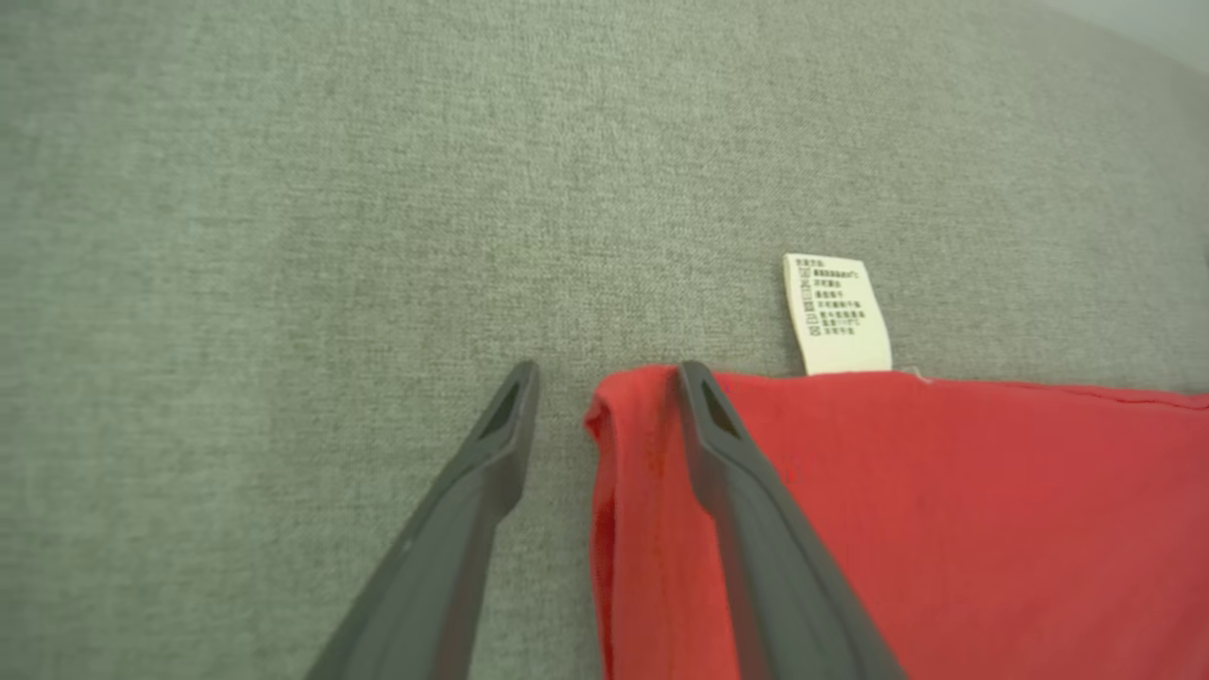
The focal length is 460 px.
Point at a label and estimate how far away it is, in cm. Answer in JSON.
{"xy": [836, 314], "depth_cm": 11.3}
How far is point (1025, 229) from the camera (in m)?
0.137
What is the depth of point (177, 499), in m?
0.082
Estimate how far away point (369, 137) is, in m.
0.102
